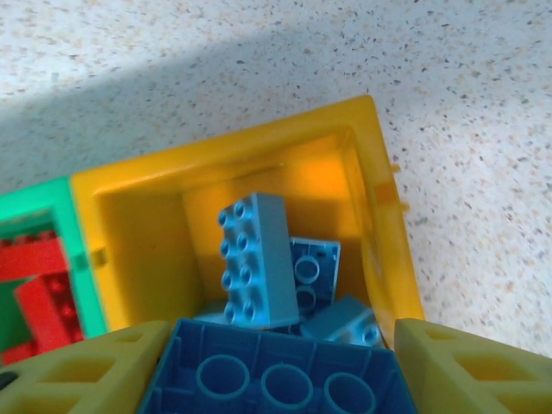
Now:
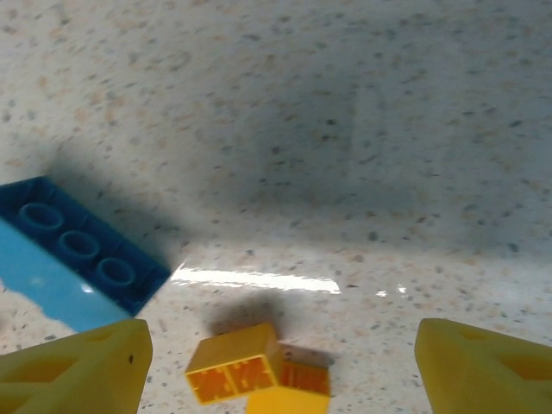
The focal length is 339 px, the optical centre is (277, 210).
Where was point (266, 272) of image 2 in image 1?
out of view
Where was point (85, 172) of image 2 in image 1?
out of view
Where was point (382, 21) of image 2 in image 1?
out of view
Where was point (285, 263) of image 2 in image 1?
out of view
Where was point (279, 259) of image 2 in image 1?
out of view
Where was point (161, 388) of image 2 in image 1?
out of view
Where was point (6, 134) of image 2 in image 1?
out of view
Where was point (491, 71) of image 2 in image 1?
out of view
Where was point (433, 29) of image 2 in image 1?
out of view
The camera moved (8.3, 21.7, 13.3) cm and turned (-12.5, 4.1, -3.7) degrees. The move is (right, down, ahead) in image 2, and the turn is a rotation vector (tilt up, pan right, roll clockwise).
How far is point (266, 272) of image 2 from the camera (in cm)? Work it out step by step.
Same point in image 1: out of view, so can't triangulate
Estimated depth ~ 13.3 cm
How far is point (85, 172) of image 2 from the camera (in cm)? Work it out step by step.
Same point in image 1: out of view, so can't triangulate
Estimated depth ~ 12.9 cm
